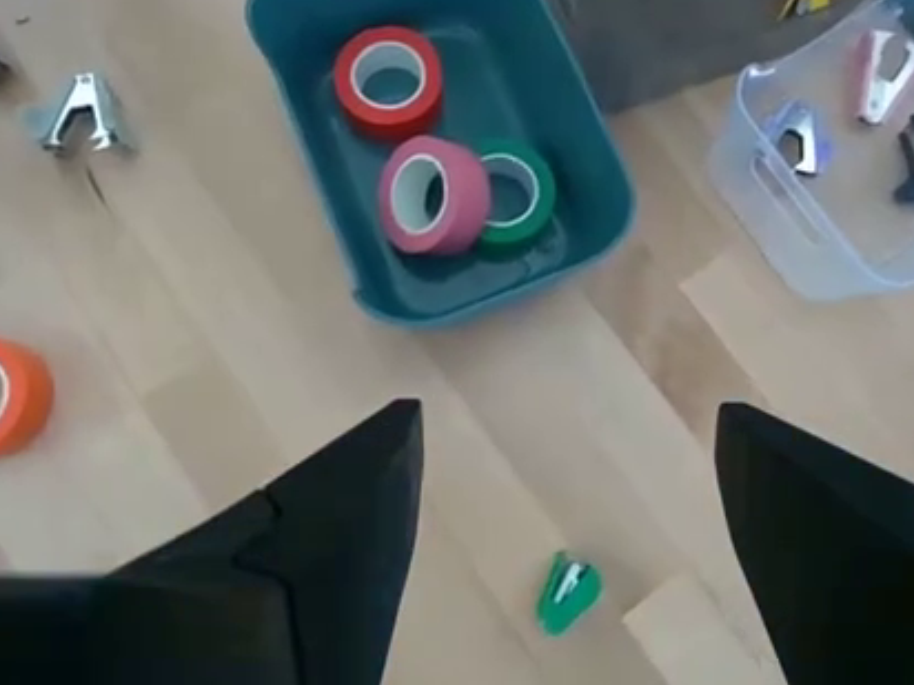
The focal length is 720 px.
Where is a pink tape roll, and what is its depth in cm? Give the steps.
Position in the image: (431, 160)
Opposite edges: (434, 138), (434, 253)
Apparent size = 253 − 138 = 115 px
Actual size ≈ 6.1 cm
Depth = focal length × actual size ÷ apparent size = 720 × 6.1 ÷ 115 = 38.2 cm
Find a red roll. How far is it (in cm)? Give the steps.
Position in the image: (387, 47)
Opposite edges: (389, 27), (389, 140)
Apparent size = 140 − 27 = 113 px
Actual size ≈ 6.6 cm
Depth = focal length × actual size ÷ apparent size = 720 × 6.6 ÷ 113 = 42.1 cm
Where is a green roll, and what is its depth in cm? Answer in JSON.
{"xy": [509, 158], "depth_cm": 40.5}
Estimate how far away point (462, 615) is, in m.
0.375
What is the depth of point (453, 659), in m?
0.370
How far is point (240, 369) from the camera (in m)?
0.395
